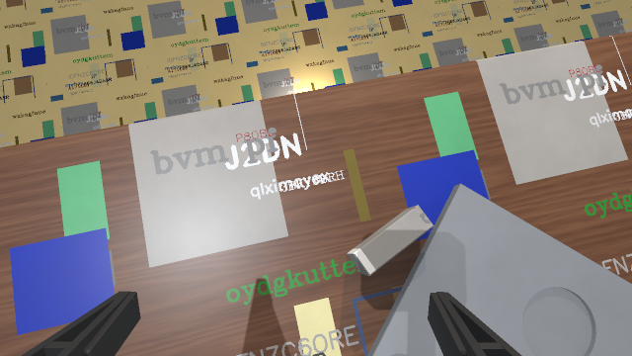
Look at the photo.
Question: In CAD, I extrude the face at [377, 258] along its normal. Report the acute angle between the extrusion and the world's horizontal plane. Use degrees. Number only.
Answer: 90

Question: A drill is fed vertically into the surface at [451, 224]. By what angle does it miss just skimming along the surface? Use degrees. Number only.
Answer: 90

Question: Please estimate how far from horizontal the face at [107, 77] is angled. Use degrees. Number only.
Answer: 0

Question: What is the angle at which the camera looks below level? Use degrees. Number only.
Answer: 78

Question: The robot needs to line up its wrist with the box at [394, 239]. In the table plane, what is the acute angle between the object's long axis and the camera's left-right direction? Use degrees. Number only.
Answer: 36

